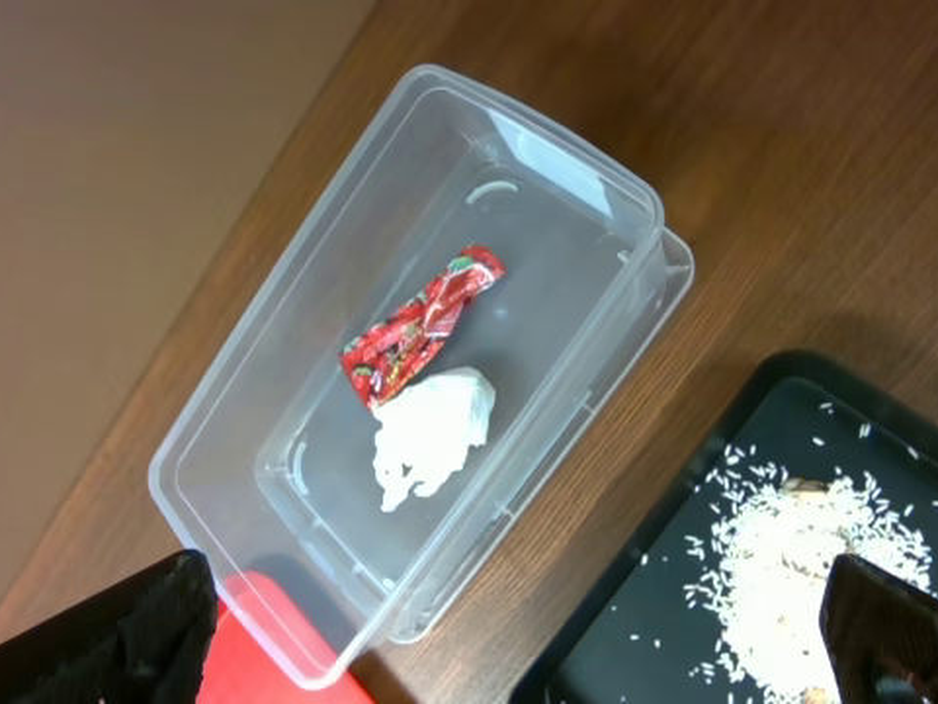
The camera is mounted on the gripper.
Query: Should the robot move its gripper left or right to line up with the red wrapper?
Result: left
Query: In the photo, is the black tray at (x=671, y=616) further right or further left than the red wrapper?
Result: right
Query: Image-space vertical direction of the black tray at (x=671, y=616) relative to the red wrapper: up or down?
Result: down
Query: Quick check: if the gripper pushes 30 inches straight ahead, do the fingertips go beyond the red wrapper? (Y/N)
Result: Y
